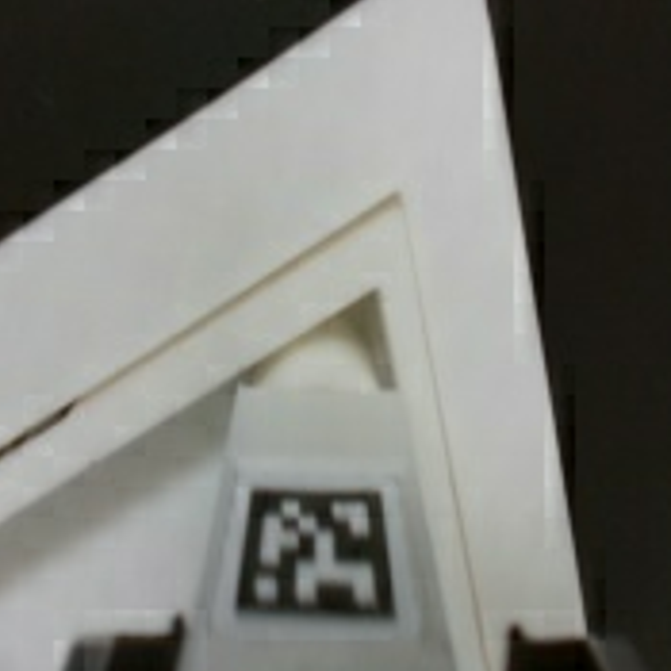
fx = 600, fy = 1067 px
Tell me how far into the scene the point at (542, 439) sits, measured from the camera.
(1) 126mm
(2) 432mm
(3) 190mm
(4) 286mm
(1)
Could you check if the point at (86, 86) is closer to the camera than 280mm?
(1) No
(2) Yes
(2)
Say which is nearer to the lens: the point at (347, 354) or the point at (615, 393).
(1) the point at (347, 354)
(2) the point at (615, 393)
(1)
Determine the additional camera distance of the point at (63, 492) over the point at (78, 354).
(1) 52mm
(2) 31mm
(2)
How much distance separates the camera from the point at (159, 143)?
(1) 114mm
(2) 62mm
(1)
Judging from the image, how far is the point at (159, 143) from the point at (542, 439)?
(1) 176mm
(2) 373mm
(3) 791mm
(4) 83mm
(4)
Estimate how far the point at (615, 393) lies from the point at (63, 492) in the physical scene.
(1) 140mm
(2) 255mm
(1)
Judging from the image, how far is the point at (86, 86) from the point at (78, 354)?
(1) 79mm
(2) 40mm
(2)
